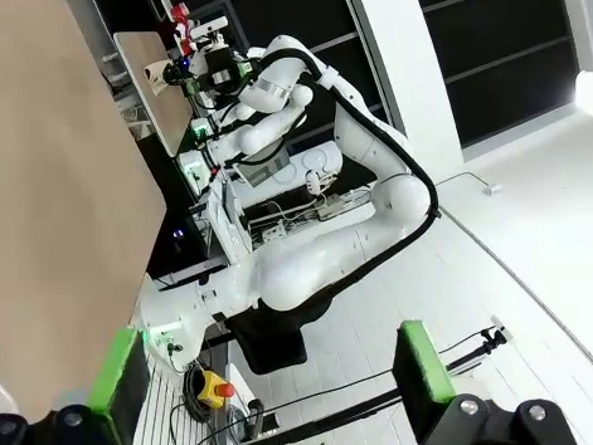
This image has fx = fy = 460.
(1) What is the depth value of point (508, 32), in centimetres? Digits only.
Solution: 455
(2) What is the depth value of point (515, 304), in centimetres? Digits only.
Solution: 319
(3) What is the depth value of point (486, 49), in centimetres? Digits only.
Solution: 461
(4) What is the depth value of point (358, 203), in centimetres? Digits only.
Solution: 532
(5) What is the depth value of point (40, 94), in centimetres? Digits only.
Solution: 64
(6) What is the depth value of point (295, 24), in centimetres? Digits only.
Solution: 452
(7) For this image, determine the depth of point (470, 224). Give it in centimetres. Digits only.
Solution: 415
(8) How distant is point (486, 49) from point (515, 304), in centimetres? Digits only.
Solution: 299
